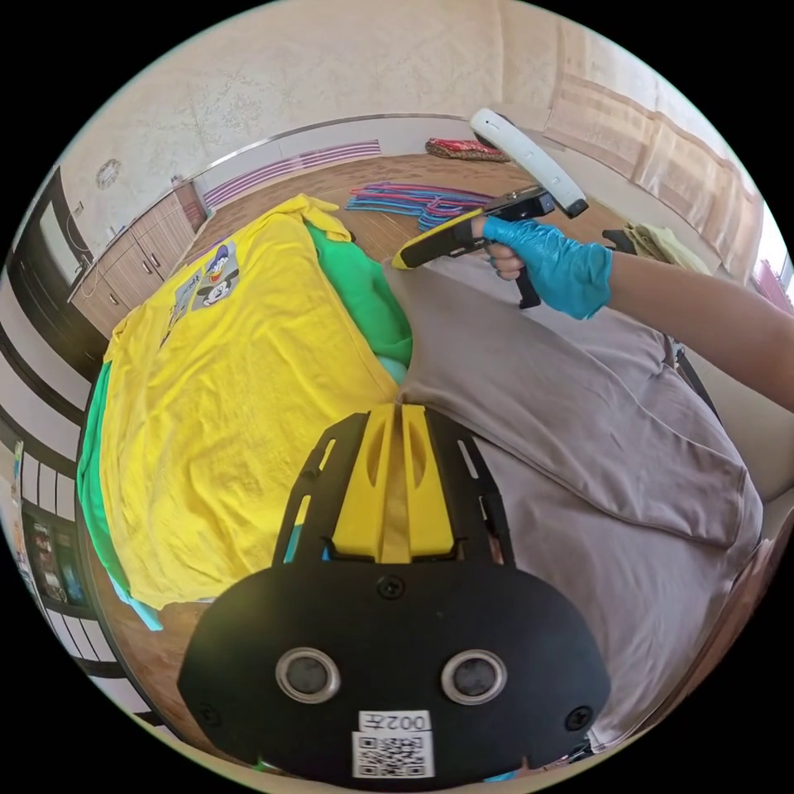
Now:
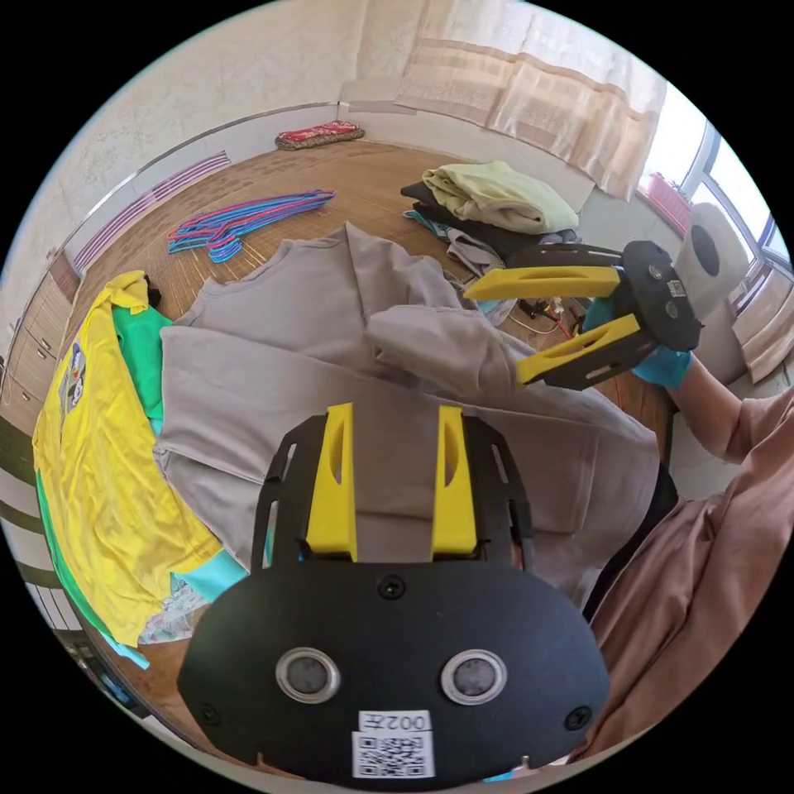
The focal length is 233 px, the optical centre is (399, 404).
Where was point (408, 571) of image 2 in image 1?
on the gripper
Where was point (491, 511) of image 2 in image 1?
on the gripper
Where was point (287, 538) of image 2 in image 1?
on the gripper
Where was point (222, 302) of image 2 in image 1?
[462, 269]
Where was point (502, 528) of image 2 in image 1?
on the gripper
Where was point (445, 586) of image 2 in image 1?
on the gripper
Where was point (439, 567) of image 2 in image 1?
on the gripper
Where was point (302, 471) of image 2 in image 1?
on the gripper
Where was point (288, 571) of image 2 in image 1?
on the gripper
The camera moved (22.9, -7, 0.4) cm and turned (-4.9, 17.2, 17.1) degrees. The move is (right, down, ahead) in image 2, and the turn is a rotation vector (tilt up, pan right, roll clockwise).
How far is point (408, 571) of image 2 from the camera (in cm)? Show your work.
Same point in image 1: it moves with the camera, so can't triangulate
Estimated depth ~ 4.9 cm
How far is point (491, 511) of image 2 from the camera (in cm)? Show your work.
Same point in image 1: it moves with the camera, so can't triangulate
Estimated depth ~ 6.8 cm
